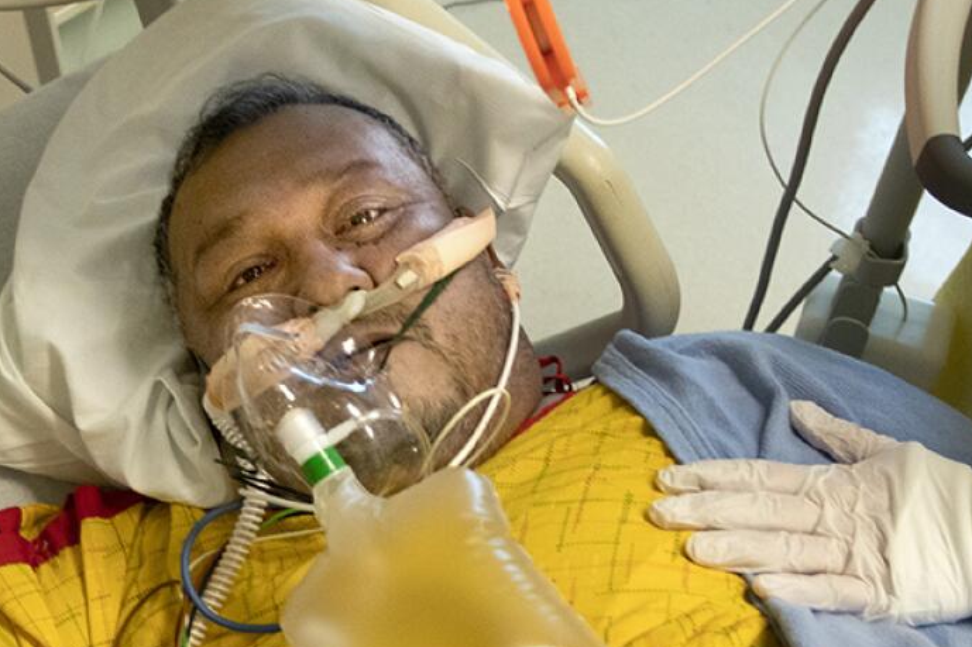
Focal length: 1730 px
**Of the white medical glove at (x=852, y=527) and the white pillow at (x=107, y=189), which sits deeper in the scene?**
The white pillow.

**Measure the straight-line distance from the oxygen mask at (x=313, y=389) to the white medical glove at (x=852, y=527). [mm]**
274 mm.

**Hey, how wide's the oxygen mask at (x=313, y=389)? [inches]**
3.7 in.

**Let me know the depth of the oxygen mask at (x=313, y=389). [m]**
0.890 m.

